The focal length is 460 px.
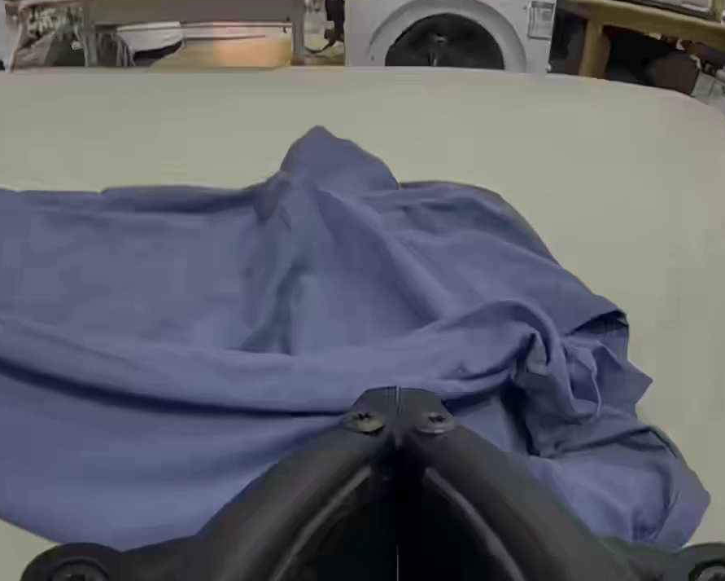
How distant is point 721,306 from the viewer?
0.300 meters

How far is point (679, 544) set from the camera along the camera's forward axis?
166mm

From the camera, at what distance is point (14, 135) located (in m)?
0.558

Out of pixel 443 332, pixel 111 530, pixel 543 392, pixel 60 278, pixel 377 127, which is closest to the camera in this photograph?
pixel 111 530

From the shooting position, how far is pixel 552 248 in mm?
368

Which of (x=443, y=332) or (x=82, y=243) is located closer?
(x=443, y=332)

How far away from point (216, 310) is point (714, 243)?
0.448 metres

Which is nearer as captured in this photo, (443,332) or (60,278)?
(443,332)

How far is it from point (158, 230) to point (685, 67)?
1723 mm

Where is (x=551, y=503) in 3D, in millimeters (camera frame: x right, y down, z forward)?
(31, 38, 71)

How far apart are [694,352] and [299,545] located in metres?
0.310

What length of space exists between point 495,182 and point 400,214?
0.159 metres

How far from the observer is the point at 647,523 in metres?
0.178

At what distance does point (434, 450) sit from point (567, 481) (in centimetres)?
14.8

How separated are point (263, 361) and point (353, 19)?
3.700ft

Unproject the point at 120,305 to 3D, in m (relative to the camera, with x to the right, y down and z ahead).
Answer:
(-0.169, 0.017, 0.301)

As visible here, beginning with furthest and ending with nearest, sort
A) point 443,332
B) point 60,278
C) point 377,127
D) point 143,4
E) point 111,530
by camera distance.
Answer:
point 143,4, point 377,127, point 60,278, point 443,332, point 111,530

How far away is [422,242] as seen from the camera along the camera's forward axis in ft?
1.099

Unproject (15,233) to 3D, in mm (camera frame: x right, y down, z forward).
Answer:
(-323, -35, 353)

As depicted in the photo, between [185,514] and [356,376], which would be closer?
[185,514]

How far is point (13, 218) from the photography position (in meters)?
0.367

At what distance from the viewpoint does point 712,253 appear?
35.5 cm

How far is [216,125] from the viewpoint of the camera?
0.579m
